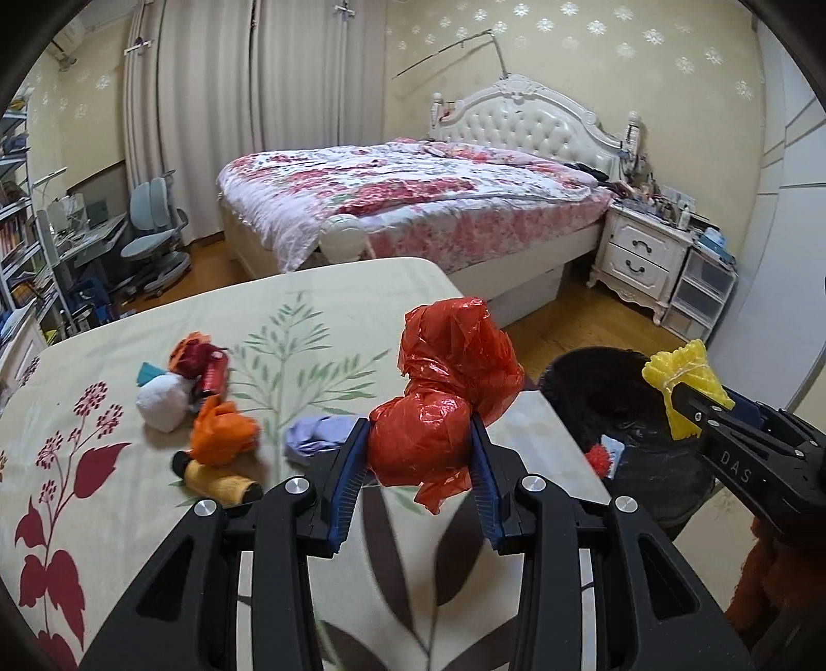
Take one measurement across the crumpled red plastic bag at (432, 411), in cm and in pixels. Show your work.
True size ≈ 7.4 cm
Edges: (392, 486), (487, 309)
Apparent size = √((487 − 392)² + (486 − 309)²) = 201 px
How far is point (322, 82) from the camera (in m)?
2.087
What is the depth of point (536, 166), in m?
1.482
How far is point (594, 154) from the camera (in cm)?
161.1
